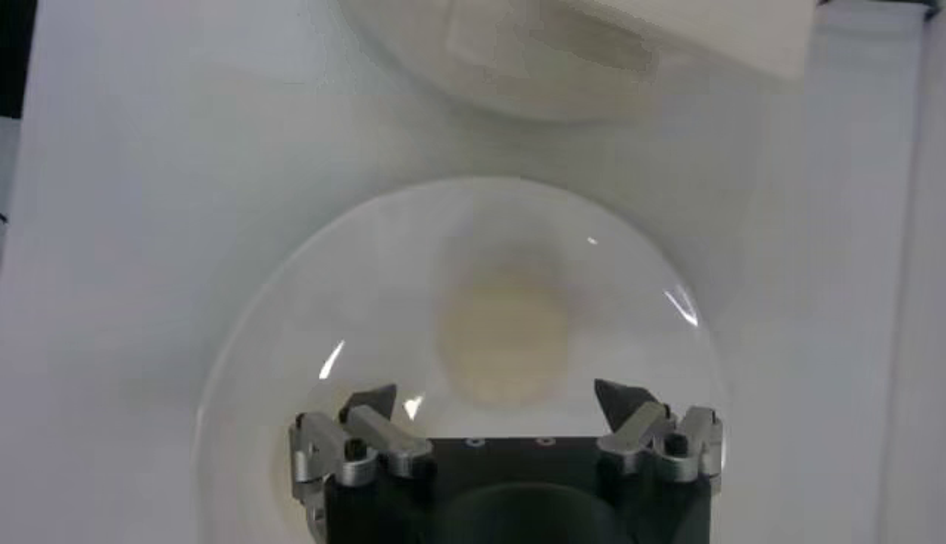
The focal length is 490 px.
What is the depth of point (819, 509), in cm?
36.2
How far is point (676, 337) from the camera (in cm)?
30.6
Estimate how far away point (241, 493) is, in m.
0.258
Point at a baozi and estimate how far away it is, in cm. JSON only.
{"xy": [503, 339], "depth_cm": 29.5}
